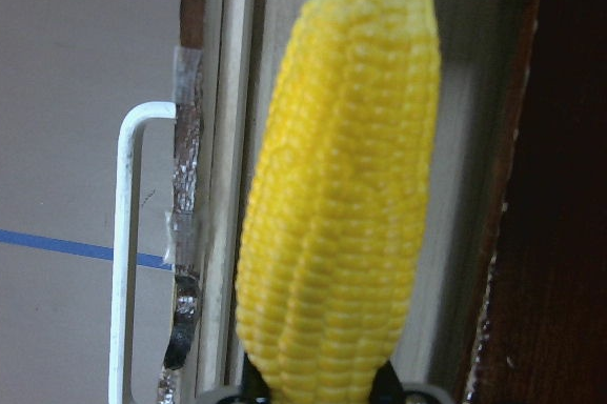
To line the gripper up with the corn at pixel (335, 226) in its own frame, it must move 5.3 cm up.
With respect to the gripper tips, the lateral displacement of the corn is 0.3 cm to the right.
